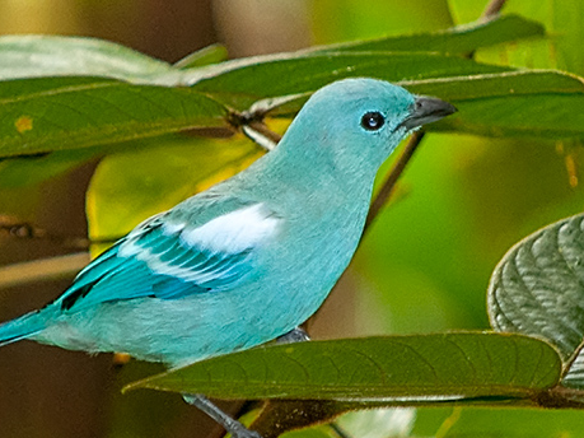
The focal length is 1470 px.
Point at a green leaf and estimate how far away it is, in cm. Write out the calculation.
Location: (378, 371)
Edges: (130, 386), (557, 363)
Apparent span = sqrt((557 - 130)^2 + (386 - 363)^2) = 428 px
Actual span: about 9.8 cm
Distance from the camera = focal length * actual span / apparent span = 1470 * 9.8 / 428 = 33.7 cm
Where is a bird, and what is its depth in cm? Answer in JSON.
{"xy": [236, 250], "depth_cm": 42.4}
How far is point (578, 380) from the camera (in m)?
0.35
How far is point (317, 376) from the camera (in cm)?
33.8
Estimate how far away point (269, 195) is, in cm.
43.4
